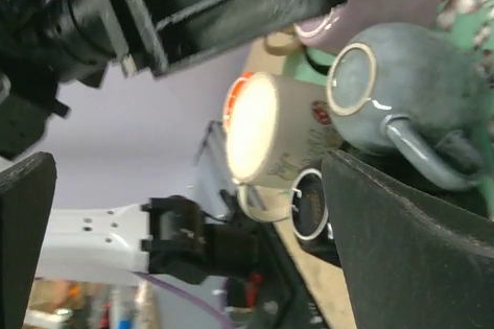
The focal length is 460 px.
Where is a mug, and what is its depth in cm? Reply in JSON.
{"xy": [407, 89], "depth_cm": 28.3}
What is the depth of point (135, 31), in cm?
23.4
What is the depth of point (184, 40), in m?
0.229
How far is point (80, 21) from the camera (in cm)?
26.1
